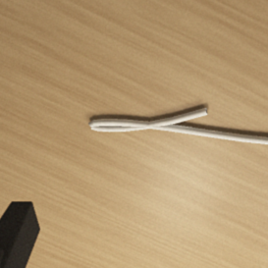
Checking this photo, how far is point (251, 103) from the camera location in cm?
20.4

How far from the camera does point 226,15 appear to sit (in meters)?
0.183

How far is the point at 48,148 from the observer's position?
0.855 ft

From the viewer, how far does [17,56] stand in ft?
0.745

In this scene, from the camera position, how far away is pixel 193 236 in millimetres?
272

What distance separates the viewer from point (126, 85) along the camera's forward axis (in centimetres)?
21.8
